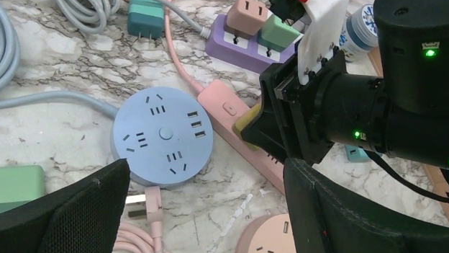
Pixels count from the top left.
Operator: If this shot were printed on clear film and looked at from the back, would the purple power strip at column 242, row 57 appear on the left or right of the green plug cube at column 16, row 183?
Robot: left
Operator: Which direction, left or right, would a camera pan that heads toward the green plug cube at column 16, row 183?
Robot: left
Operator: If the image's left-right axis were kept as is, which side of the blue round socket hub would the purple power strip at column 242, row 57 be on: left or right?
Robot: right
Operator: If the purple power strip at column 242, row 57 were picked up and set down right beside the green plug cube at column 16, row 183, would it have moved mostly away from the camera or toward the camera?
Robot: toward the camera
